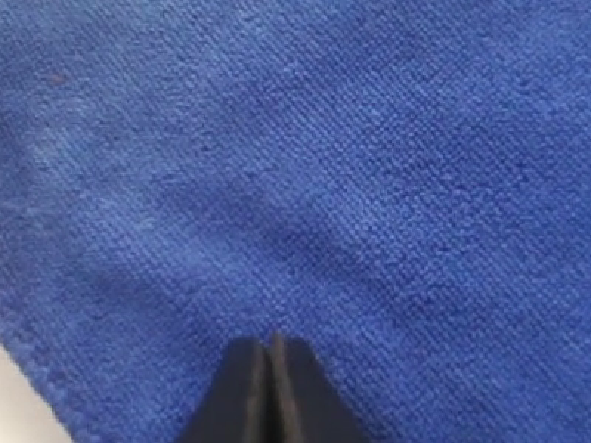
Estimate the camera's range to the surface at <243, 306>. (in inches) Answer in JSON. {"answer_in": 4.8}
From the surface at <200, 384>, how far is the surface at <494, 123>, in inches? Answer in JSON. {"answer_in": 2.8}
Please tell me the depth of the surface at <565, 386> as seen from the camera. (in inches) Answer in JSON. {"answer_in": 5.0}
What is the depth value of the surface at <200, 384>, in inches? Answer in JSON. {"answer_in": 4.7}
Camera distance of the surface at <226, 291>, in inches? Answer in JSON. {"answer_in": 4.8}
Distance from the surface at <213, 266> to the surface at <226, 291>, in inches? Answer in JSON. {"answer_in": 0.2}
